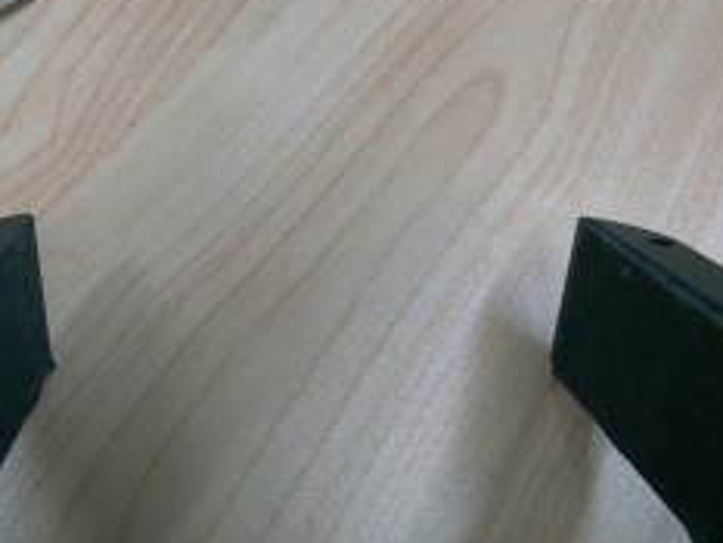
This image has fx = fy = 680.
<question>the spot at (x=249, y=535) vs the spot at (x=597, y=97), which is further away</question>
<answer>the spot at (x=597, y=97)</answer>
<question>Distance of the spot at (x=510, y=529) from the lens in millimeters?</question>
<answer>98 mm</answer>
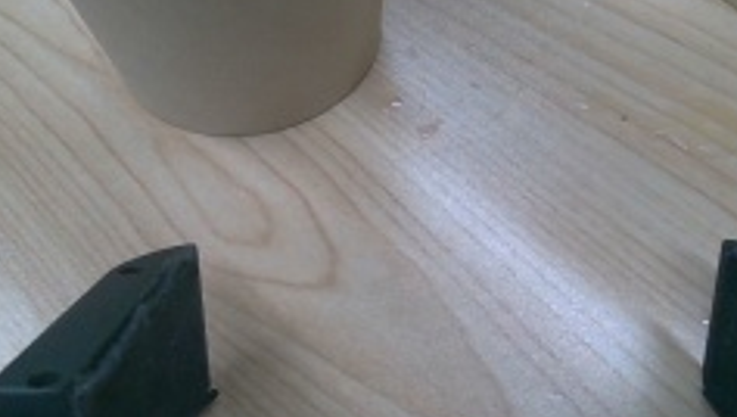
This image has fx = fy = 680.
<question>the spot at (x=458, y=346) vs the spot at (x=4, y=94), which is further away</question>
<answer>the spot at (x=4, y=94)</answer>
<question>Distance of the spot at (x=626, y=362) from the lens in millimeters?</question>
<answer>102 mm</answer>
